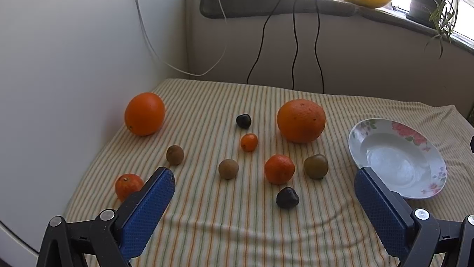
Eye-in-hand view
How wide does the hand have to open to take the greenish fruit @ [315, 166] (centimeters)? Round it. Reply in plain English.
Answer:
A gripper closing on the greenish fruit @ [315, 166] needs an opening of about 3 cm.
The small mandarin @ [128, 185] or the greenish fruit @ [315, 166]: which one is farther away from the camera? Reply in plain English.
Answer:
Seen from the camera, of the small mandarin @ [128, 185] and the greenish fruit @ [315, 166] the further one is the greenish fruit.
